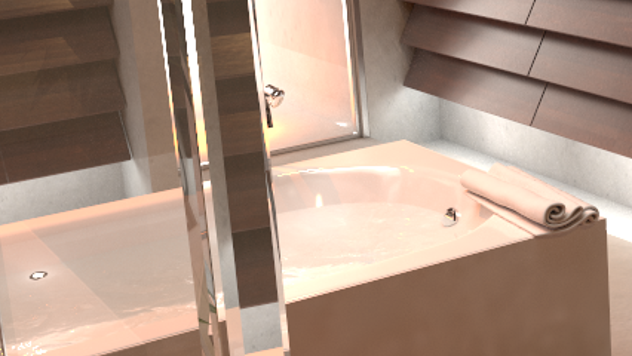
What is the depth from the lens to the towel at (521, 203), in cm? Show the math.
Edge pixels: (464, 171), (575, 225)
Real size parallel to the image plane ≈ 27.5 cm
Size in the image = √((575 - 464)² + (225 - 171)²) = 123 px
Focal length ≈ 1320 px
Depth = focal length × real size / size in the image = 1320 × 27.5 / 123 = 295.1 cm
